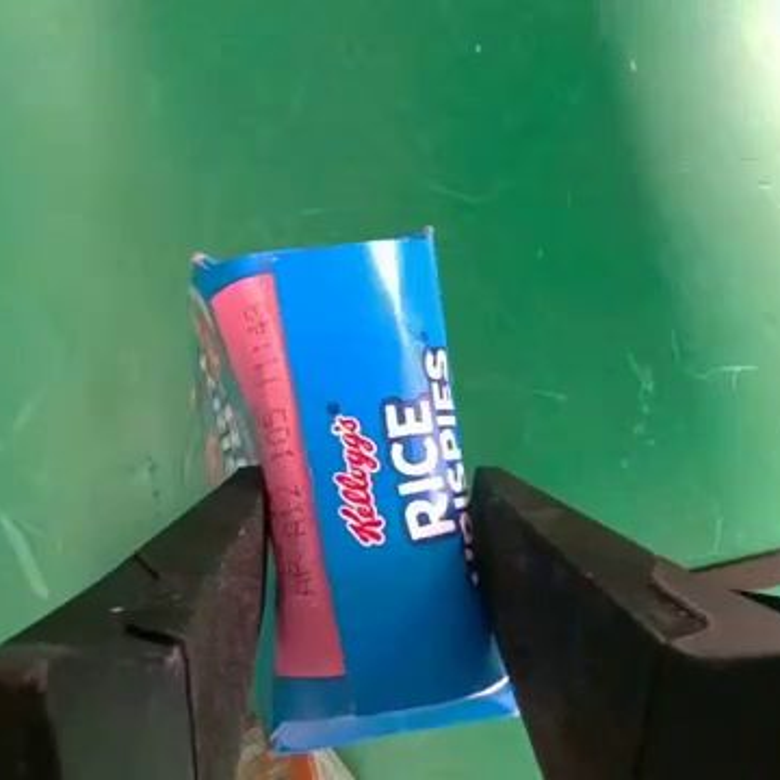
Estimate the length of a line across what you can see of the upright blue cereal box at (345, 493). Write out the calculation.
Actual size: about 6.8 cm
Endpoints: (303, 249), (387, 734)
Size in pixels = sqrt((387 - 303)^2 + (734 - 249)^2) = 492 px
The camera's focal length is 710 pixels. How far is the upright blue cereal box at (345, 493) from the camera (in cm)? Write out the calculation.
Depth = focal length * actual size / size in pixels = 710 * 6.8 / 492 = 9.8 cm
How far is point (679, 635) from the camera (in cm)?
6.1
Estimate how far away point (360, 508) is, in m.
0.10
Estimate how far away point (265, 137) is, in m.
0.25
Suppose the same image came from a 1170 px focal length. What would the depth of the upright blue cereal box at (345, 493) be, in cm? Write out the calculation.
Depth = focal length * actual size / size in pixels = 1170 * 6.8 / 492 = 16.2 cm
